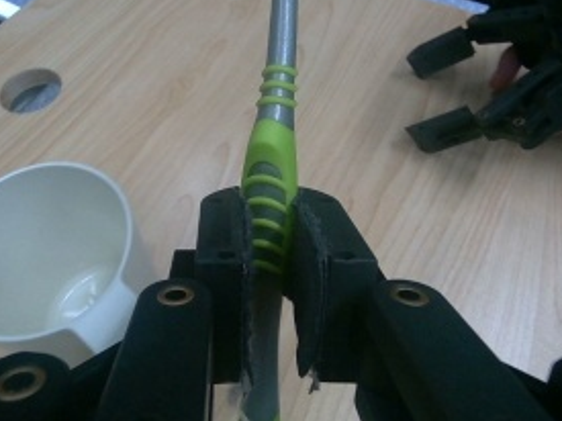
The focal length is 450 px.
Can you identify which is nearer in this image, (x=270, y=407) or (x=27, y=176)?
(x=270, y=407)

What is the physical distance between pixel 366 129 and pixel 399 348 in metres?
0.274

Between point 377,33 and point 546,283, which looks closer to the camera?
point 546,283

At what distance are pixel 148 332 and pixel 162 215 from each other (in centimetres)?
22.2

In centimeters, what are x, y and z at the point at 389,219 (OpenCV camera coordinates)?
(6.6, 0.6, 28.6)

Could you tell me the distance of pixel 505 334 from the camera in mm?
253

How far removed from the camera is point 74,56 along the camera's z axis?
35.2 cm

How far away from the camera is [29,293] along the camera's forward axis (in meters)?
0.206

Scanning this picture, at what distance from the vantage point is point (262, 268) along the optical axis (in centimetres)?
9.8

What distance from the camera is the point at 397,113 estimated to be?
1.096 ft

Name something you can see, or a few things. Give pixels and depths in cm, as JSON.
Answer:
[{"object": "white cup", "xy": [35, 248], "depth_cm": 20.1}, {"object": "utensil", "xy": [274, 137], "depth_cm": 9.3}]

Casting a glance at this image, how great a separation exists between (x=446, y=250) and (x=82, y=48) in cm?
32.0

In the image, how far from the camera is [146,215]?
0.908 ft

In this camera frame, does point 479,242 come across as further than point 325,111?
No

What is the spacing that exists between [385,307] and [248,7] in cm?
37.9

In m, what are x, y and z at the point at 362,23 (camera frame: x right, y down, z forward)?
(0.068, -0.158, 0.387)

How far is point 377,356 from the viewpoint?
0.075 meters

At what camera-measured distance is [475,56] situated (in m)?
0.370
